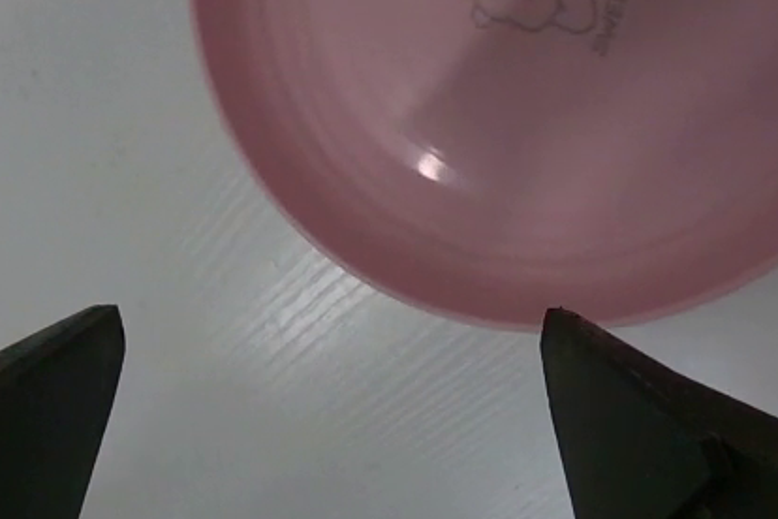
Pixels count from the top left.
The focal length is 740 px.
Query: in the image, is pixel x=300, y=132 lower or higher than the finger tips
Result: higher
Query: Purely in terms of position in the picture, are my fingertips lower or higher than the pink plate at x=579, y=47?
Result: lower
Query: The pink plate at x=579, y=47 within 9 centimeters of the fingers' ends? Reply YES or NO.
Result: NO
